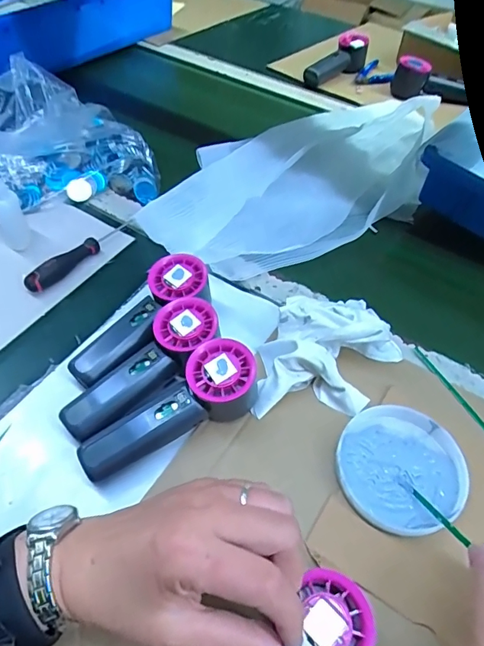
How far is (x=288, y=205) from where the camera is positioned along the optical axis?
560 mm

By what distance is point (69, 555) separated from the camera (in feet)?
0.814

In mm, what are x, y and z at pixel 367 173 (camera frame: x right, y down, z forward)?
(174, -207, 621)

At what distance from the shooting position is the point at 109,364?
0.398 m

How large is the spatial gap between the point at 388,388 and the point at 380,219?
0.889 feet

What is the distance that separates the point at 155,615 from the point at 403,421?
252mm

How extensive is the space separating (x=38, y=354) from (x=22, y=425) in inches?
2.85

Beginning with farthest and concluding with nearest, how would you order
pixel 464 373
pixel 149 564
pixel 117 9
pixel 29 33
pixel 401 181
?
pixel 117 9
pixel 29 33
pixel 401 181
pixel 464 373
pixel 149 564

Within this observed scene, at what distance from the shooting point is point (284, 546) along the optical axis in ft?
0.766

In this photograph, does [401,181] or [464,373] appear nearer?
[464,373]

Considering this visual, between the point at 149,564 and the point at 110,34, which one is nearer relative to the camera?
the point at 149,564

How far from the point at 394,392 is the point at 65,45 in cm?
81.3

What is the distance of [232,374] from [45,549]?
6.78 inches

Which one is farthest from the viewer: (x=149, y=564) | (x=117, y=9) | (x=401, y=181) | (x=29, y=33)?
(x=117, y=9)

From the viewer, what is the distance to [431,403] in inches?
16.02

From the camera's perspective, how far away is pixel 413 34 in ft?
2.838

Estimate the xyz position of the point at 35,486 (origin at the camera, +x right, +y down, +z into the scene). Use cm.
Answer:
(-16.7, 13.1, 36.1)

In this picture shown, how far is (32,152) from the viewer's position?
1.837 ft

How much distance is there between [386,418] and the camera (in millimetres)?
388

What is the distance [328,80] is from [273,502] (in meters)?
0.835

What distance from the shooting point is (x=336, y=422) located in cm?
39.7

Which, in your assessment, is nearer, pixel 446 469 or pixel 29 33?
pixel 446 469

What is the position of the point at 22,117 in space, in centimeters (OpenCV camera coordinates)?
(-28.9, -26.9, 58.8)
